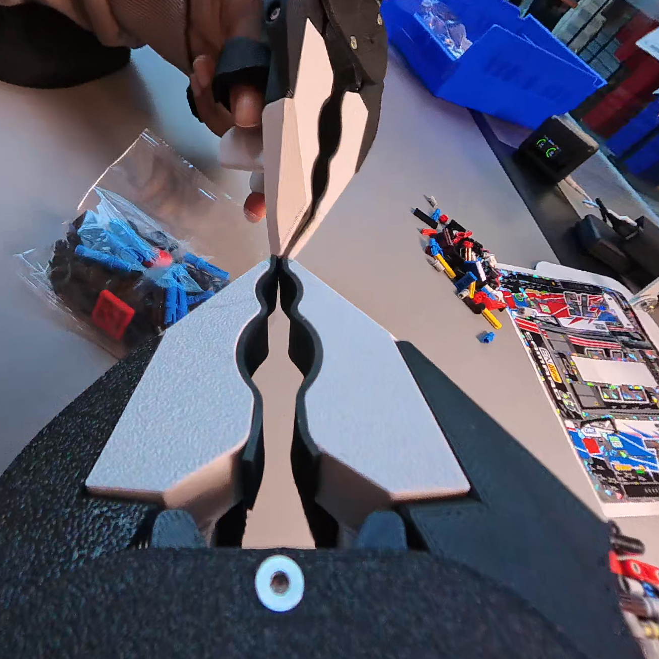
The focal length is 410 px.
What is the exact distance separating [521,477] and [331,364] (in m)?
0.039

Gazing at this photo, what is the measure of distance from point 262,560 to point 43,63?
30.0 cm

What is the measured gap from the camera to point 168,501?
6.2cm

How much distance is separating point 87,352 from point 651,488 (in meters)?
0.362

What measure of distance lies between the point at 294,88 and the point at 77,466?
6.26 inches

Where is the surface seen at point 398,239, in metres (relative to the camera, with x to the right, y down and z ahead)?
(0.052, -0.073, 0.329)

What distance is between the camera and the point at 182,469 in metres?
0.066

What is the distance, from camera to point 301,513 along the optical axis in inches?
7.01

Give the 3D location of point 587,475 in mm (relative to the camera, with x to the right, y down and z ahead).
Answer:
(160, 90, 288)

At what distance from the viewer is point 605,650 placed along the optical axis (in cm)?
5.5

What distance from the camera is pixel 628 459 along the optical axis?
1.033ft

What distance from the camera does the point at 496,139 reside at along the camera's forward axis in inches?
23.25

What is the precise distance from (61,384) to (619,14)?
19.996 feet

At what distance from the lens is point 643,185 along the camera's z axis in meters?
4.215

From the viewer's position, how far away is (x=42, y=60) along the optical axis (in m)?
0.215

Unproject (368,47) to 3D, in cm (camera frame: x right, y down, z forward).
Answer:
(1.9, -14.9, 20.6)

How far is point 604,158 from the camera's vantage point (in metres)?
4.151
